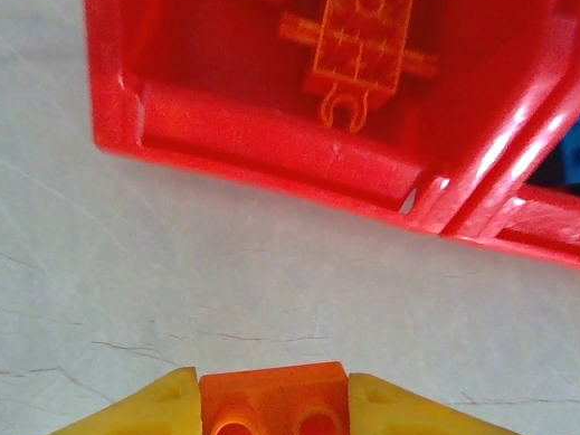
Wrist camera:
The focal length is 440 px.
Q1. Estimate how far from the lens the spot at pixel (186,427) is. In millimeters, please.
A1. Approx. 66 mm.

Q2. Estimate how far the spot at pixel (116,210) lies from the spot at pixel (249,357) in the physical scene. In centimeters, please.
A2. Approx. 7.6 cm.

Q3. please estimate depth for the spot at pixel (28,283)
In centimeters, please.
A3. Approx. 15.6 cm.

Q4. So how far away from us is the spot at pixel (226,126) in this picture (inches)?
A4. Approx. 5.2 in.

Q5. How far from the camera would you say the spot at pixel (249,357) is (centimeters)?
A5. Approx. 16.9 cm.

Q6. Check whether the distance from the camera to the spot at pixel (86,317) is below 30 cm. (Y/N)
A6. Y.

